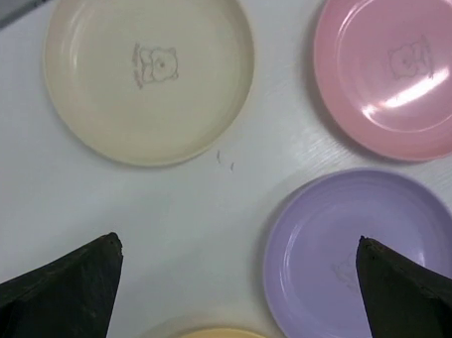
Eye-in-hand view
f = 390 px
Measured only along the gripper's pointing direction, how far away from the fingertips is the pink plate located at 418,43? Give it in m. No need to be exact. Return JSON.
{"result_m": 0.28}
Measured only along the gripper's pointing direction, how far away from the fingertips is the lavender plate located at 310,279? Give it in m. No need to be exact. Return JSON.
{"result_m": 0.11}
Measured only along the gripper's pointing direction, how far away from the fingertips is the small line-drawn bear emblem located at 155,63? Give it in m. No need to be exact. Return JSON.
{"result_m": 0.26}
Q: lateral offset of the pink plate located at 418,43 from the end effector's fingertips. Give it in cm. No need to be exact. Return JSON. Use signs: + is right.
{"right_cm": 17}
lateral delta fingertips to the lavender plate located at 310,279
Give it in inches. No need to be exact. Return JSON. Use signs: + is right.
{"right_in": 2}
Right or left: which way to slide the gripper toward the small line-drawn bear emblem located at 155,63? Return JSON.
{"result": "left"}
